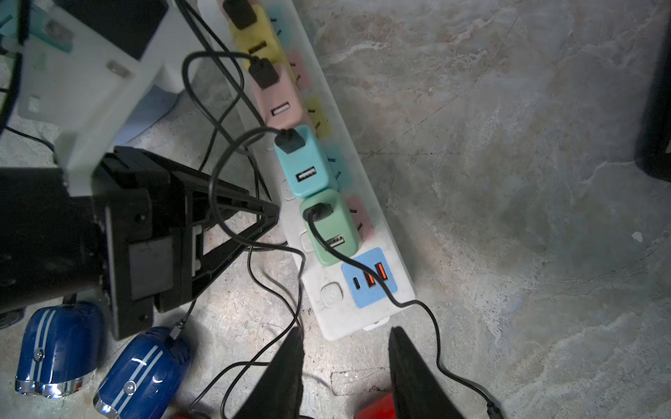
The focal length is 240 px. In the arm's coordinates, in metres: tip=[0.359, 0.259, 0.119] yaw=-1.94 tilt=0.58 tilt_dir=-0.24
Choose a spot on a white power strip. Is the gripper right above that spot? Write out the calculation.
White power strip: pixel (341, 317)
Going straight down, the gripper lands at: (351, 291)
Gap right in the picture: about -0.008 m
Gap up in the picture: about -0.019 m
Picture right, in the arm's axes = (cos(yaw), sin(yaw)) = (cos(-1.94), sin(-1.94)) = (-0.361, -0.933)
Picture up, in the arm's axes = (-sin(yaw), cos(yaw)) = (0.933, -0.361)
Move = gap right * picture right + gap up * picture up = -0.008 * (-0.361, -0.933) + (-0.019) * (0.933, -0.361) = (-0.015, 0.014) m
Goal = tip + move = (0.359, 0.259) + (-0.015, 0.014) = (0.344, 0.273) m
Distance to move = sqrt((-0.015)^2 + 0.014^2) = 0.021 m
Lined up (within 0.02 m)? 0.021 >= 0.02, so no
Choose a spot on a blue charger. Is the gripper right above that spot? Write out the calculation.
Blue charger: pixel (306, 168)
Going straight down, the gripper lands at: (351, 291)
Gap right in the picture: about -0.026 m
Gap up in the picture: about 0.077 m
Picture right, in the arm's axes = (cos(yaw), sin(yaw)) = (cos(-1.94), sin(-1.94)) = (-0.361, -0.933)
Picture up, in the arm's axes = (-sin(yaw), cos(yaw)) = (0.933, -0.361)
Move = gap right * picture right + gap up * picture up = -0.026 * (-0.361, -0.933) + 0.077 * (0.933, -0.361) = (0.081, -0.004) m
Goal = tip + move = (0.359, 0.259) + (0.081, -0.004) = (0.440, 0.255) m
Distance to move = sqrt(0.081^2 + (-0.004)^2) = 0.081 m
Lined up (within 0.02 m)? 0.081 >= 0.02, so no
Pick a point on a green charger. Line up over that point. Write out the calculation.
Green charger: pixel (334, 223)
Going straight down, the gripper lands at: (351, 291)
Gap right in the picture: about -0.009 m
Gap up in the picture: about 0.046 m
Picture right, in the arm's axes = (cos(yaw), sin(yaw)) = (cos(-1.94), sin(-1.94)) = (-0.361, -0.933)
Picture up, in the arm's axes = (-sin(yaw), cos(yaw)) = (0.933, -0.361)
Move = gap right * picture right + gap up * picture up = -0.009 * (-0.361, -0.933) + 0.046 * (0.933, -0.361) = (0.046, -0.008) m
Goal = tip + move = (0.359, 0.259) + (0.046, -0.008) = (0.405, 0.251) m
Distance to move = sqrt(0.046^2 + (-0.008)^2) = 0.047 m
Lined up before the move (within 0.02 m)? 0.047 >= 0.02, so no
